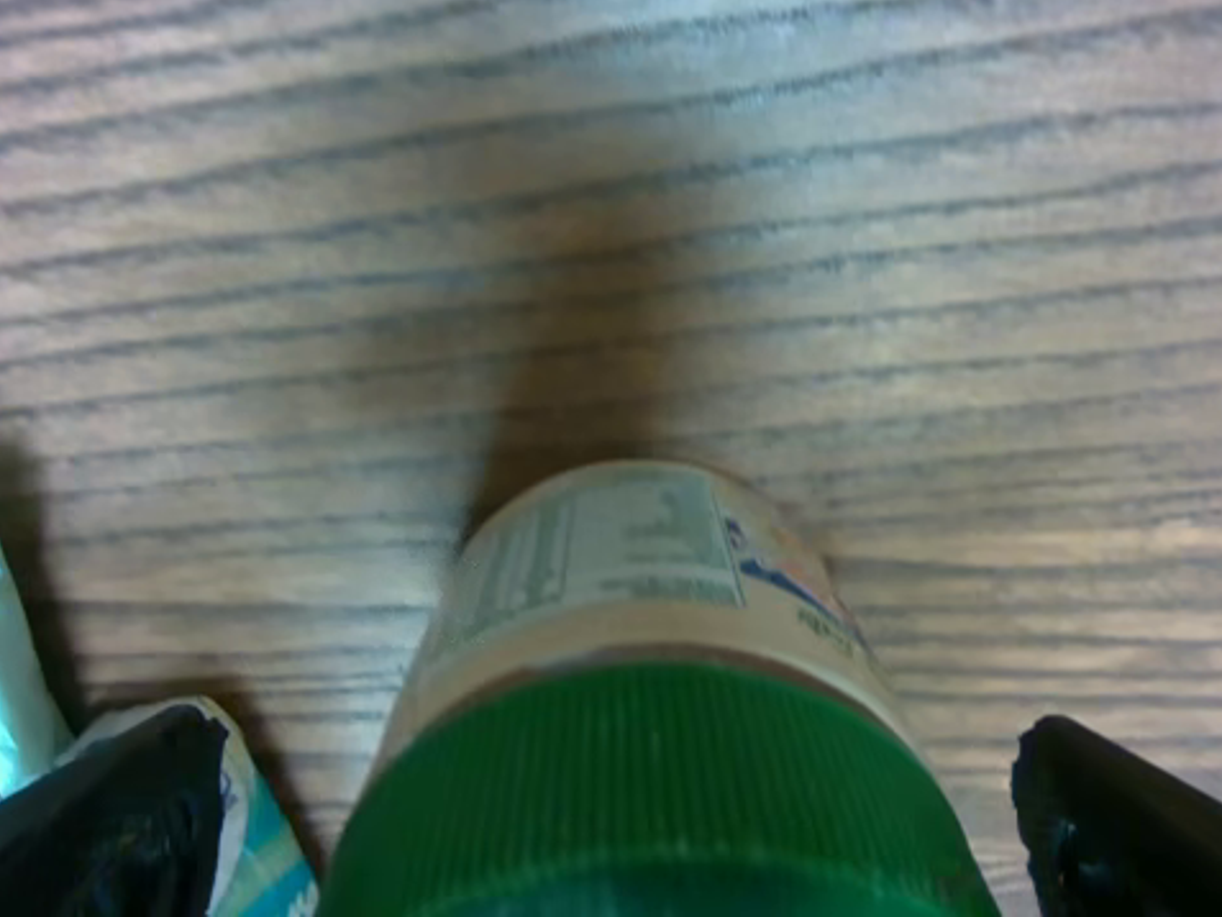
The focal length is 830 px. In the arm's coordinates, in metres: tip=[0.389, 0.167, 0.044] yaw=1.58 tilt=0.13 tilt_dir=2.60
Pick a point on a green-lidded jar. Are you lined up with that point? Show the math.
Green-lidded jar: at (651, 764)
Where the gripper would land: (622, 564)
Error right in the image ≈ -0.001 m
Error up in the image ≈ 0.017 m, ignoring height (the point only appears below the landing spot because of the viewpoint)
Image right, in the arm's axes = (cos(yaw), sin(yaw)) = (cos(1.58), sin(1.58)) = (-0.009, 1.000)
Image up, in the arm's axes = (-sin(yaw), cos(yaw)) = (-1.000, -0.009)
Move = error right * image right + error up * image up = -0.001 * (-0.009, 1.000) + 0.017 * (-1.000, -0.009) = (-0.017, -0.001) m
New position = tip + move = (0.389, 0.167) + (-0.017, -0.001) = (0.372, 0.166) m
Distance to move = sqrt((-0.017)^2 + (-0.001)^2) = 0.017 m
Lined up (within 0.02 m)? 0.017 < 0.02, so yes
